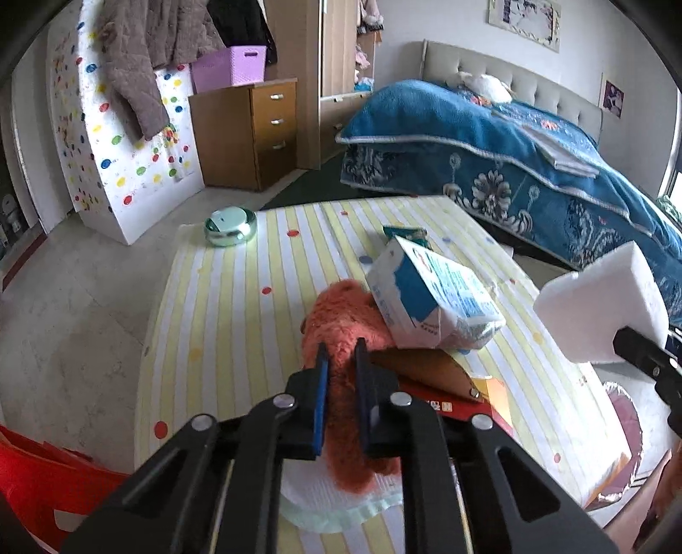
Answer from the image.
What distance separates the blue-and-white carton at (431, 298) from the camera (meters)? 0.135
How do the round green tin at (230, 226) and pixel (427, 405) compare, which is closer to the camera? pixel (427, 405)
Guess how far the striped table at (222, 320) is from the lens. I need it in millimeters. 219
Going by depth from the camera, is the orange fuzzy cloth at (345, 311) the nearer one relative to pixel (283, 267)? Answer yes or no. Yes
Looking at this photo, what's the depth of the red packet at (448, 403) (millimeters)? 159
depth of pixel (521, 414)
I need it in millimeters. 159
